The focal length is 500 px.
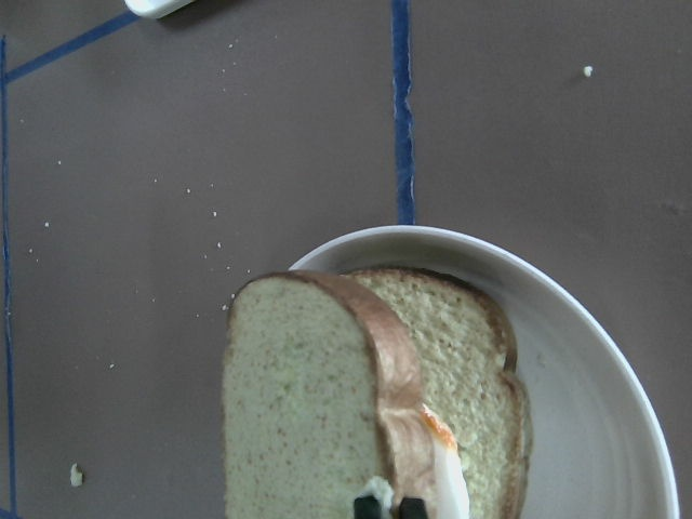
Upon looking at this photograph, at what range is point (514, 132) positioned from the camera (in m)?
0.21

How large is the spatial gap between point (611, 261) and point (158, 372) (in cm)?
28.5

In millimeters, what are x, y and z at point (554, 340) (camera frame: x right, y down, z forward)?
(80, 32, 195)

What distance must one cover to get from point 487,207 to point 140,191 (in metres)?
0.24

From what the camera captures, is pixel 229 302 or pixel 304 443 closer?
pixel 304 443

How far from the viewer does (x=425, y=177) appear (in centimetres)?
23.5

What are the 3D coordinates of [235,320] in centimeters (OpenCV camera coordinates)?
(-3.9, 2.2, 17.5)

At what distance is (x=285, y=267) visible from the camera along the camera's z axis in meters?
0.28

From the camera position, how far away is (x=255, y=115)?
0.954 ft

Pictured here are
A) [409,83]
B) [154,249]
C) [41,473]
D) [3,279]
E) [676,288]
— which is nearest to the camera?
[676,288]

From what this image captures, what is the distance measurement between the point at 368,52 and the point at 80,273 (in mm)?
284

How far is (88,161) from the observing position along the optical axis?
0.38 meters

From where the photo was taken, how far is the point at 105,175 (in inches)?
14.58

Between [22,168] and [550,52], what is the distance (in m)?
0.44

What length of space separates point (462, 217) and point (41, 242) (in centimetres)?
36.7

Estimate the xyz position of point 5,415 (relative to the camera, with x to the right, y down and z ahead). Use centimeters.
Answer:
(-31.6, 14.6, 46.1)

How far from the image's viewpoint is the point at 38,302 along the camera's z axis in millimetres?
427

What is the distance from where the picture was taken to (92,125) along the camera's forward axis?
1.242 feet

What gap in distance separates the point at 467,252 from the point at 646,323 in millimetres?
71

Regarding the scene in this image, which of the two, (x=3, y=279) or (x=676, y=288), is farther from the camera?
(x=3, y=279)

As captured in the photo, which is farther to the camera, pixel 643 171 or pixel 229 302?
pixel 229 302

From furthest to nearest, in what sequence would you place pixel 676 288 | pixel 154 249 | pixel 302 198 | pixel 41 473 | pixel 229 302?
pixel 41 473
pixel 154 249
pixel 229 302
pixel 302 198
pixel 676 288

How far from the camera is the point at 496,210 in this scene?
217mm
